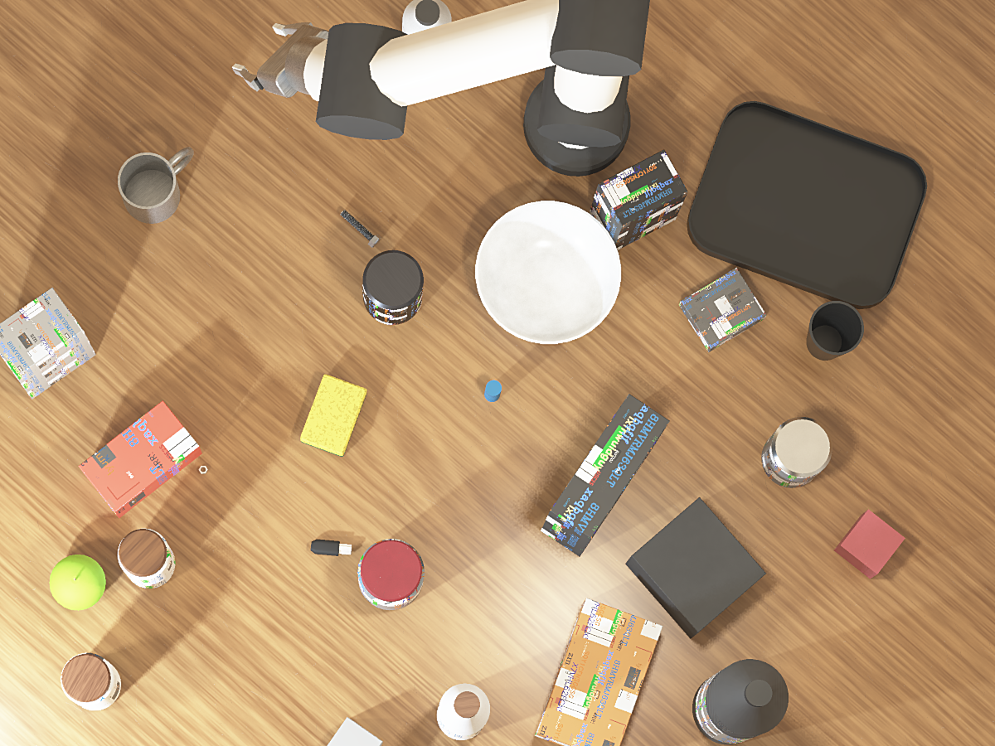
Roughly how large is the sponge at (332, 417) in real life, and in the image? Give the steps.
Real size ≈ 8.8 cm
Edge pixels: (321, 448), (346, 381)
Size in the image = sqrt((346 - 321)^2 + (448 - 381)^2) = 72 px
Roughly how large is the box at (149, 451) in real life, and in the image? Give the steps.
Real size ≈ 12.8 cm
Edge pixels: (99, 491), (182, 426)
Size in the image = sqrt((182 - 99)^2 + (491 - 426)^2) = 105 px
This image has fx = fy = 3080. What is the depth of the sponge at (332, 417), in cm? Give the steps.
Depth = focal length * real size / size in the image = 3080 * 8.8 / 72 = 376.4 cm
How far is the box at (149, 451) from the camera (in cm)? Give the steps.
Depth = focal length * real size / size in the image = 3080 * 12.8 / 105 = 375.5 cm
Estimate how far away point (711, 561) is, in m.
3.71
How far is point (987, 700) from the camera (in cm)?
378.9
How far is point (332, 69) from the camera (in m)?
3.53
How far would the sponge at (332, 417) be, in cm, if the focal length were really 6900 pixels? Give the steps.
Depth = focal length * real size / size in the image = 6900 * 8.8 / 72 = 843.3 cm
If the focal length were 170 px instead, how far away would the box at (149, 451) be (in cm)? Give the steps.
Depth = focal length * real size / size in the image = 170 * 12.8 / 105 = 20.7 cm
